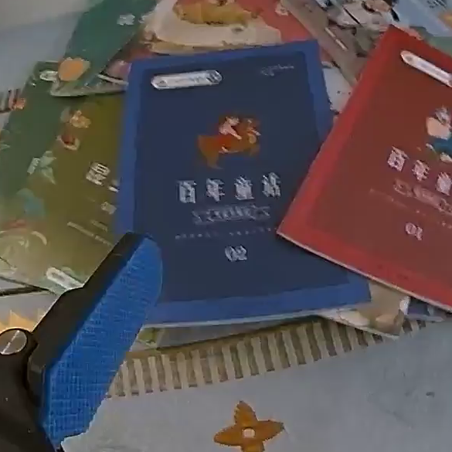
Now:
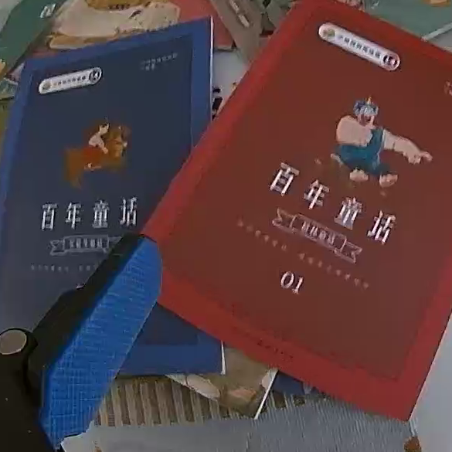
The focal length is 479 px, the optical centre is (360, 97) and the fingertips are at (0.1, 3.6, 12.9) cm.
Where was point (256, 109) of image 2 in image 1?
[368, 110]
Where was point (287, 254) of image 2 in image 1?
[407, 211]
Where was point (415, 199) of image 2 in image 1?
out of view
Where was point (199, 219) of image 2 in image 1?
[340, 187]
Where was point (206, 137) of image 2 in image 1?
[336, 129]
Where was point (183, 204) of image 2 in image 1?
[326, 177]
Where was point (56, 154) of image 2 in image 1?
[186, 140]
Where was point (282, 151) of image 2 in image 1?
[393, 140]
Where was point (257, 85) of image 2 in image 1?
[367, 93]
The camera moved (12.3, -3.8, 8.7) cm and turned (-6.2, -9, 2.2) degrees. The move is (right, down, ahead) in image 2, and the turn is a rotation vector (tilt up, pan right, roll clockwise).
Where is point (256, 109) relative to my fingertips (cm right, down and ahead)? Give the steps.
Same point in image 1: (368, 110)
Lens distortion: small
Corrected for the turn = (368, 110) rotated by (6.2, 9, -2.2) degrees = (444, 56)
Parallax in x = 444 - 256 = 188 px
Pixels from centre = 444 - 360 = 84 px
Depth = (focal length * move right - pixels from centre * move ahead) / parallax = (479 * 12.3 - 84 * 8.7) / 188 = (5891.7 - 730.8) / 188 = 5160.9 / 188 = 27.5 cm
Right of the camera: about -6.1 cm
Down from the camera: about 0.7 cm
Offset = (right, down, depth) - fingertips = (-6.1, 0.7, 27.5) - (0.1, 3.6, 12.9) = (-6.2, -2.9, 14.6) cm
Between the fingers? no
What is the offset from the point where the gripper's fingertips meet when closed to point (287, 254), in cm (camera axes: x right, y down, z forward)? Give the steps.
Same point in image 1: (407, 211)
Lens distortion: small
Corrected for the turn = (407, 211) rotated by (6.2, 9, -2.2) degrees = (487, 156)
Parallax in x = 487 - 287 = 200 px
Pixels from centre = 487 - 360 = 127 px
Depth = (focal length * move right - pixels from centre * move ahead) / parallax = (479 * 12.3 - 127 * 8.7) / 200 = (5891.7 - 1104.9) / 200 = 4786.8 / 200 = 23.9 cm
Right of the camera: about -3.9 cm
Down from the camera: about 8.2 cm
Offset = (right, down, depth) - fingertips = (-3.9, 8.2, 23.9) - (0.1, 3.6, 12.9) = (-4.0, 4.6, 11.0) cm
Between the fingers? no
